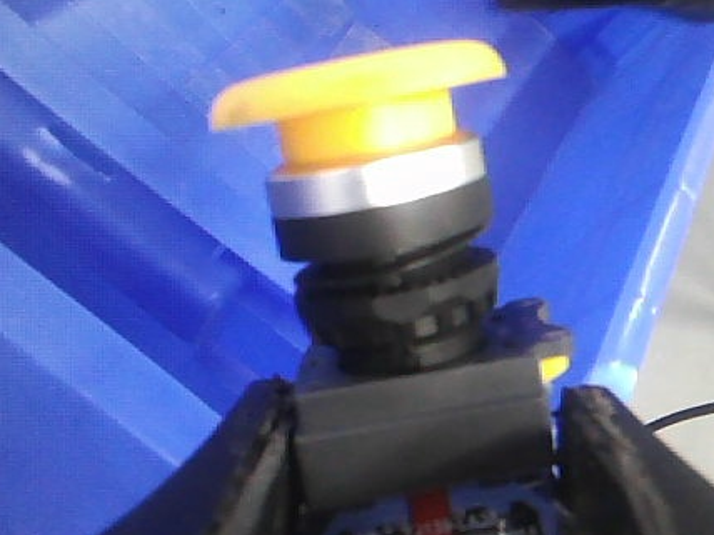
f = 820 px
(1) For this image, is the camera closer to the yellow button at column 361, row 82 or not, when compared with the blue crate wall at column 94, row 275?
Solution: yes
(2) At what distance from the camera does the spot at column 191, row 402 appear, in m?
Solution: 0.190
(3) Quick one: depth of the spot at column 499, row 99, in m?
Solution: 0.547
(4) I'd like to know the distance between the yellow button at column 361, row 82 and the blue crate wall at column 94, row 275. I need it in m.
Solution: 0.165
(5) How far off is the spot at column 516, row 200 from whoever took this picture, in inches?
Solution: 20.0
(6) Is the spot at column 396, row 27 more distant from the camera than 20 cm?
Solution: yes
